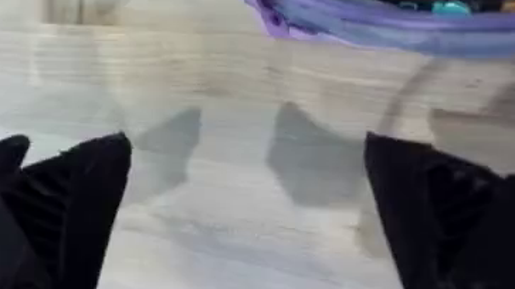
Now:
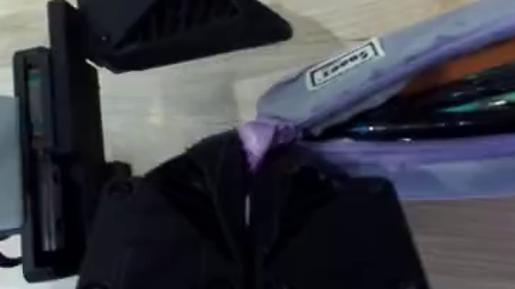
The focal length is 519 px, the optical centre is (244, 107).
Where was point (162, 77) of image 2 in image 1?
out of view
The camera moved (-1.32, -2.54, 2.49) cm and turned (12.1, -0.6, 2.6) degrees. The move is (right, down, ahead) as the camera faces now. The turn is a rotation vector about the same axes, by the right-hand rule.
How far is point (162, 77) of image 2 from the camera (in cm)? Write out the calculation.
Same point in image 1: out of view, so can't triangulate
Depth by eye: about 37.9 cm
